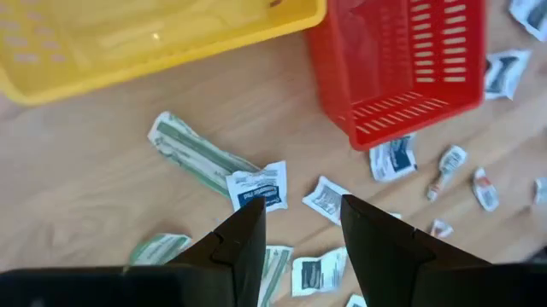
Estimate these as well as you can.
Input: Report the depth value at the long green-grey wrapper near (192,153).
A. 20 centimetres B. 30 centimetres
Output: A
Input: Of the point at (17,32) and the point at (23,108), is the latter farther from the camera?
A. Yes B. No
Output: A
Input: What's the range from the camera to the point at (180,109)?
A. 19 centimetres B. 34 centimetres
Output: A
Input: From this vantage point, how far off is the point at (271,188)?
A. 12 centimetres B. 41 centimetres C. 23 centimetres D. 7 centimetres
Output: C
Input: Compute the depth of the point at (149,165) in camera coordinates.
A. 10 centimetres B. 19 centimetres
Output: B
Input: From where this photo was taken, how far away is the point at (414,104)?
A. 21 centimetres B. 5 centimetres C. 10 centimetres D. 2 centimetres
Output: A
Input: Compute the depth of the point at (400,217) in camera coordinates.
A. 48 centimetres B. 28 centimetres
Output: B
